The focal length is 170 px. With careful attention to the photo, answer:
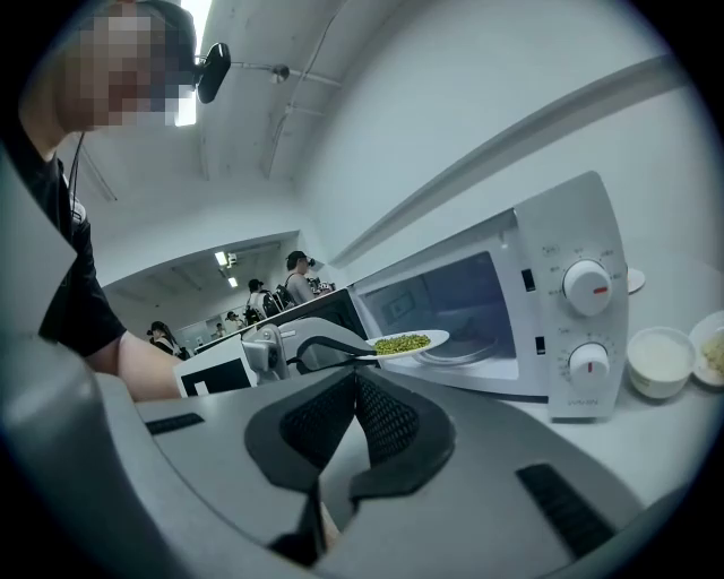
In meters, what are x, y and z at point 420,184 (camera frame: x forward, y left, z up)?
(1.134, -0.457, 0.755)

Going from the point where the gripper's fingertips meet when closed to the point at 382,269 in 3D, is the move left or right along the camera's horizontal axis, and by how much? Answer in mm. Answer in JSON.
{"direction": "right", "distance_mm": 49}

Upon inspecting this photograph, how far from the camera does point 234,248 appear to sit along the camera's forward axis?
6.979 feet

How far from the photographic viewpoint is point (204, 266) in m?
3.32

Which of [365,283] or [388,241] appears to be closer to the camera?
[365,283]

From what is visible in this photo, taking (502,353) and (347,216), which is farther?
(347,216)

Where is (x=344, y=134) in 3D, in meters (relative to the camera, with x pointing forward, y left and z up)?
(1.438, 0.153, 1.583)

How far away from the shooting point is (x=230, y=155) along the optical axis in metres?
1.74

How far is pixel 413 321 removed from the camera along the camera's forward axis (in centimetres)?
50.8

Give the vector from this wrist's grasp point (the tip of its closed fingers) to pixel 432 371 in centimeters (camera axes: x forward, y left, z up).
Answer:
(18.1, -14.5, -10.9)

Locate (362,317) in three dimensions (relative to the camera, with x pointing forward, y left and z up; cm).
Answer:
(39.6, -0.8, -7.4)

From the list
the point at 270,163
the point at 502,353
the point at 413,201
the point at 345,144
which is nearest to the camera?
the point at 502,353

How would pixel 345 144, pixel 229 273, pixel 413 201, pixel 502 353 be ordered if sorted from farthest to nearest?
pixel 229 273 > pixel 345 144 > pixel 413 201 > pixel 502 353

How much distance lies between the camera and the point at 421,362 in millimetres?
327

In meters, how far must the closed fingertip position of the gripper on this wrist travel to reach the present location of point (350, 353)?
0.09

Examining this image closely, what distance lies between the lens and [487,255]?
16.6 centimetres

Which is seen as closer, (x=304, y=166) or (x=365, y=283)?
(x=365, y=283)

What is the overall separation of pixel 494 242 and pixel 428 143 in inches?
50.90

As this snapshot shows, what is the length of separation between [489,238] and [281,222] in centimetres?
271.6

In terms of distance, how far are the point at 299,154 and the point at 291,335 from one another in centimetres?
293.4

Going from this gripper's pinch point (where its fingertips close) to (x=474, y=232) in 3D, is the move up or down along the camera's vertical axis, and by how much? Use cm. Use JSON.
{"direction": "up", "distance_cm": 11.2}

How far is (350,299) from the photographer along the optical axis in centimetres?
39.4

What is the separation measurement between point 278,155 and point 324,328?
285.6 centimetres

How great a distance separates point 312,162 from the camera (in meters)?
1.99

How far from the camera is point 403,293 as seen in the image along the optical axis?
509 mm

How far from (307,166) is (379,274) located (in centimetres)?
258.6

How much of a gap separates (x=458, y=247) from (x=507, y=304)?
8.8cm
